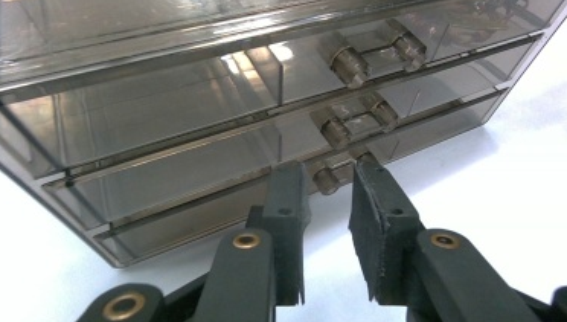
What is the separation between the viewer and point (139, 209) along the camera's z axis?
0.128 metres

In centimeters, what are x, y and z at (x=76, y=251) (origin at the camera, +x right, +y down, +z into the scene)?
(-9.9, 4.3, 16.0)

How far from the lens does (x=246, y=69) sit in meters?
0.102

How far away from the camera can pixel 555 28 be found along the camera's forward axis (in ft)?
0.536

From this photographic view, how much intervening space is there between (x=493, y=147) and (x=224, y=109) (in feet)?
0.601

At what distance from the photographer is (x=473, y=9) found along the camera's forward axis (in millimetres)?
127

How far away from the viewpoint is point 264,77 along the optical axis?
4.24 inches

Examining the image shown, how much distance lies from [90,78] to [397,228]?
0.082 meters

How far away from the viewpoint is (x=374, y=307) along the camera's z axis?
5.92 inches

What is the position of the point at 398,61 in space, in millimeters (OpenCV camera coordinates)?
(41, -35, 116)

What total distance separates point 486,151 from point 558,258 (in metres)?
0.071

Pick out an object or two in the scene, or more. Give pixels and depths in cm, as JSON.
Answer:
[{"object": "smoky drawer cabinet", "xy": [200, 122], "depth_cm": 11.1}]

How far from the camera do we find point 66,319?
0.144 meters

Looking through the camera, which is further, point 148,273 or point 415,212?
point 148,273

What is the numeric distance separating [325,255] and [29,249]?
0.465 ft

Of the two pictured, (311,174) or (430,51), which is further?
(311,174)

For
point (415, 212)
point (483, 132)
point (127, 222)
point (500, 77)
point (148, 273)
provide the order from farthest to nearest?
1. point (483, 132)
2. point (500, 77)
3. point (148, 273)
4. point (127, 222)
5. point (415, 212)

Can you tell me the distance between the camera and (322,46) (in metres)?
0.108
